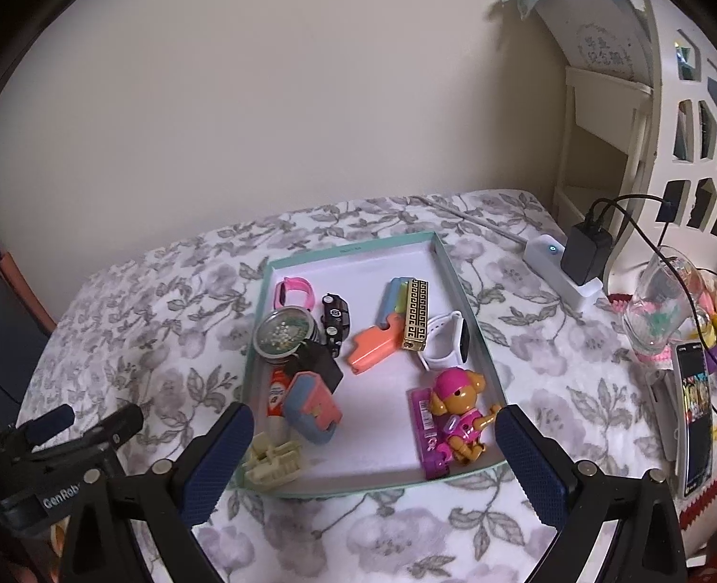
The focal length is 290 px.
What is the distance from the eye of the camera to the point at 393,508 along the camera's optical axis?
183 millimetres

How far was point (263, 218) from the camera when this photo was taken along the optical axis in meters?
0.566

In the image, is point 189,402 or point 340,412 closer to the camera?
point 340,412

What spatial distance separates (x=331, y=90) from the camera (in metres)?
0.421

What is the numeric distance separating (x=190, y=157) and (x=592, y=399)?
0.760 m

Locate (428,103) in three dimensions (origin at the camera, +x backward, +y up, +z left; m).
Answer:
(-0.429, 0.336, -0.117)

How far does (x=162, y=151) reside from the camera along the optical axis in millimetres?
479

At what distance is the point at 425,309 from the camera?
27.6cm

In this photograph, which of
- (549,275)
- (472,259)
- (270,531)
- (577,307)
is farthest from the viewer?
(472,259)

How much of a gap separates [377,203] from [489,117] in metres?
0.274

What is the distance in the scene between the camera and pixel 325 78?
0.406 m

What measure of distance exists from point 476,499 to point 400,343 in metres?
0.162

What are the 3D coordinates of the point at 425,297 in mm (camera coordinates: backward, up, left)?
(-288, -6, -67)

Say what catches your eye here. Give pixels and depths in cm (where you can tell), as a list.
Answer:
- orange toy gun [374, 345]: 27.3 cm
- white shelf [618, 128]
- pink watch [296, 290]: 38.4 cm
- glass jar [661, 308]
- teal-rimmed shallow box [353, 249]: 39.2 cm
- blue-pink case [312, 405]: 19.7 cm

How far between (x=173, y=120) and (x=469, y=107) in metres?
0.573

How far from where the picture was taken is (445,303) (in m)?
0.323

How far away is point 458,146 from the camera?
1.568 ft

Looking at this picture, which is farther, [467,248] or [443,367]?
[467,248]
